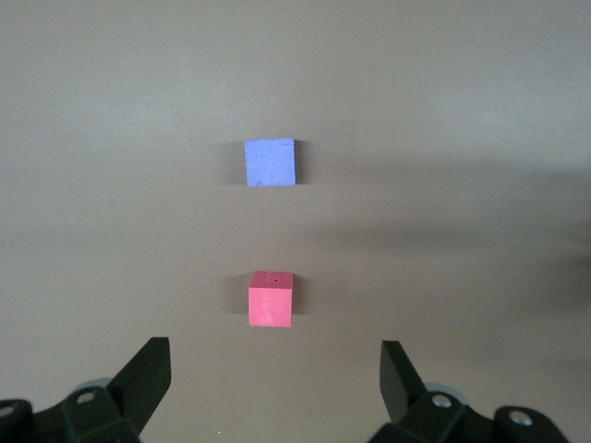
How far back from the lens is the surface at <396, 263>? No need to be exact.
Close to 0.55 m.

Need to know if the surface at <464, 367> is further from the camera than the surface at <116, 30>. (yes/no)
Yes

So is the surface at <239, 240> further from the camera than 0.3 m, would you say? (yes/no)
Yes

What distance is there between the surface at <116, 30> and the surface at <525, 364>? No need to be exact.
I get 0.80 m.

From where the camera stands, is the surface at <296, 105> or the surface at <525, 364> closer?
The closer one is the surface at <296, 105>.

